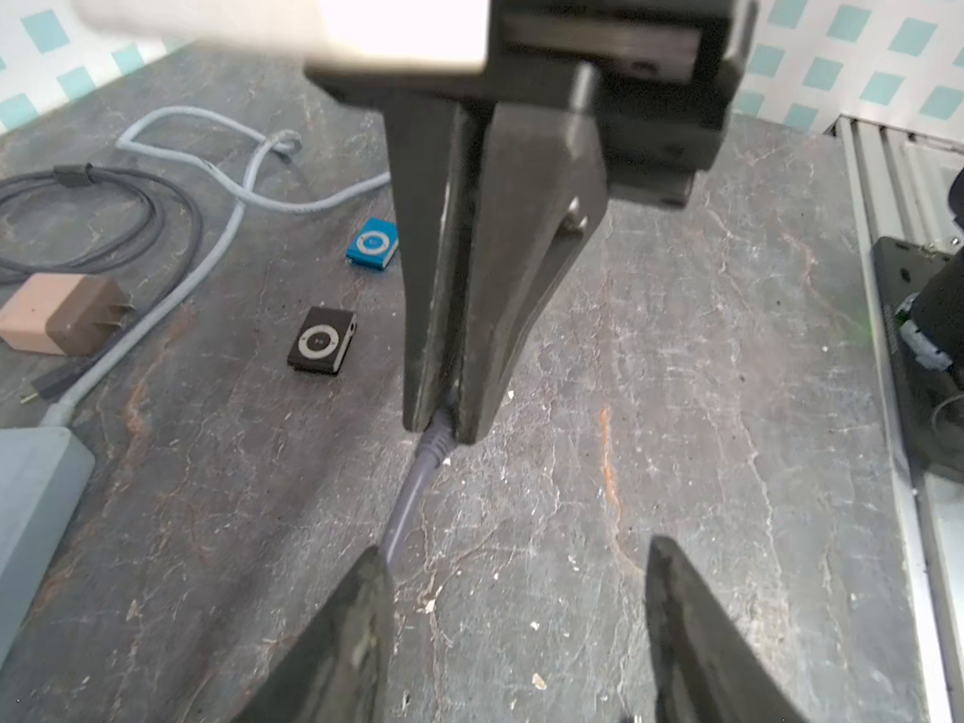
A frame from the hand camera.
Query: To set a cup at the far left of the pair in the image, next to which object should it go, the brown adapter or the blue player at (374,243)?
Result: The brown adapter.
Query: Which side of the brown adapter needs a block so the black player at (320,340) can't slide sideways into it, right or left, from the camera's view?
Result: Right.
